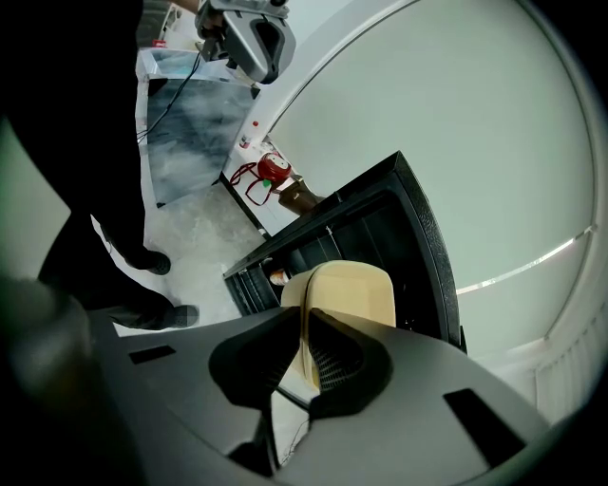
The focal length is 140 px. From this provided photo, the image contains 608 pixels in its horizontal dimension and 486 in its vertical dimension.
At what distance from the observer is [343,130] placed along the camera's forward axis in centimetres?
69.4

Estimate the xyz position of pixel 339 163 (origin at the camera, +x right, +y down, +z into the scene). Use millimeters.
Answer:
(212, -472, 815)

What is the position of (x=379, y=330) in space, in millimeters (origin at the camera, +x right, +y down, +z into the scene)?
(40, 49, 64)

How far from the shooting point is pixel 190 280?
734 millimetres

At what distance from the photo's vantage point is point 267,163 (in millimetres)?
835

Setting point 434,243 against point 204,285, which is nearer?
point 434,243

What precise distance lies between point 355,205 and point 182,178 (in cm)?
103.4

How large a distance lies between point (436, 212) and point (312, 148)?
86.6 cm

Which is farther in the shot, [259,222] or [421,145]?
[259,222]

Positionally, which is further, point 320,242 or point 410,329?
point 320,242

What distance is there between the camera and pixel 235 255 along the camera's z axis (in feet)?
3.236

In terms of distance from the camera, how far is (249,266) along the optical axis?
55.5cm

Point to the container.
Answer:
[347, 289]

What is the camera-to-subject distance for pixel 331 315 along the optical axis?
94 mm

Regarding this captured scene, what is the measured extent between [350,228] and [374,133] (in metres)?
0.591

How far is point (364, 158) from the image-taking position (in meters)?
0.731

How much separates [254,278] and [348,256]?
26.11 inches

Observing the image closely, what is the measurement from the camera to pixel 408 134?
0.549 metres
